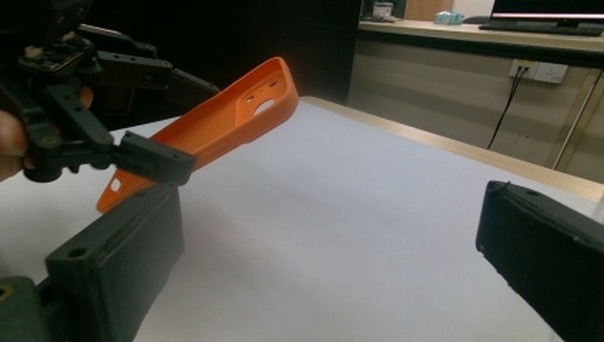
Judging by depth only, is the point at (200, 56) nearer to the viewer than the tilted case at pixel (227, 118)?
no
Let me check the distance from the point at (564, 99) to the tilted case at pixel (227, 118). Answer in cm.
Just about 145.3 cm.
I want the one farther from the camera, the point at (202, 40) or the point at (564, 99).
My answer is the point at (564, 99).
How far away does the point at (39, 53) sit from the point where this was shot (cm)?
17.0 cm.
Is the point at (365, 148) or the point at (485, 36) the nearer one?
the point at (365, 148)
So how far away from us is the point at (509, 174) in this picture (cm)?
It's about 38.2 cm away.
